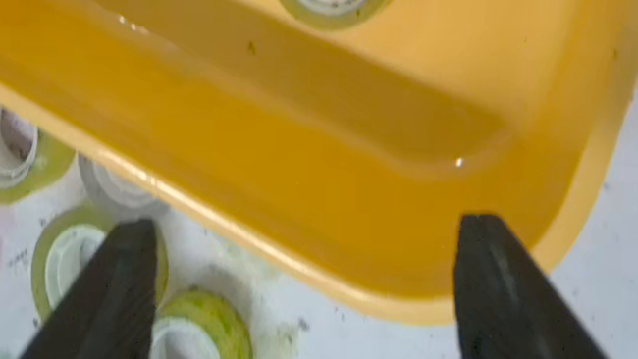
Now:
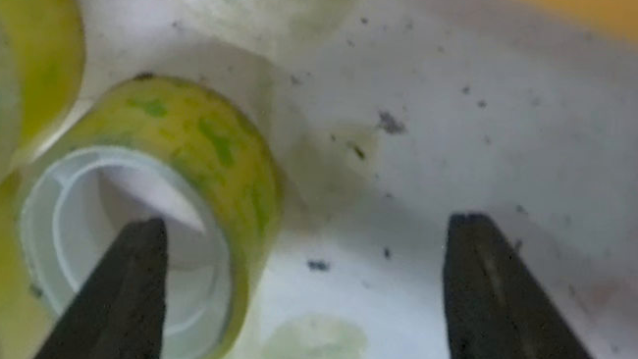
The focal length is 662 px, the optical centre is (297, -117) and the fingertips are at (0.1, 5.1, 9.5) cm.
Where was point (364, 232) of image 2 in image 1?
out of view
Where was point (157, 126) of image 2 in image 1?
[198, 311]
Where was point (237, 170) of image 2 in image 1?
[231, 337]
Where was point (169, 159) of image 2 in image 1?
[202, 327]
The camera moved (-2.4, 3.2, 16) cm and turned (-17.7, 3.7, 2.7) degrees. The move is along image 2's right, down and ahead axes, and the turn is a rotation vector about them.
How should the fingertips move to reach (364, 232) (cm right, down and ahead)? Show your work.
Same point in image 1: out of view, so can't triangulate
Depth: about 11.1 cm
Right of the camera: about 1.1 cm
Down from the camera: about 5.5 cm
From the fingertips = (right, down, depth) - fingertips = (1.1, 5.5, 11.1) - (0.1, 5.1, 9.5) = (1.0, 0.4, 1.6) cm
Is that point where the fingertips would close? maybe
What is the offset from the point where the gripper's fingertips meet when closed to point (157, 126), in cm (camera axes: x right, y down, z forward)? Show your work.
Same point in image 1: (198, 311)
Lens distortion: small, but non-square pixels can throw off triangulation
Depth: about 10.0 cm
Right of the camera: about -2.1 cm
Down from the camera: about 3.4 cm
From the fingertips = (right, down, depth) - fingertips = (-2.1, 3.4, 10.0) - (0.1, 5.1, 9.5) = (-2.2, -1.7, 0.5) cm
Is that point where the fingertips would close? maybe
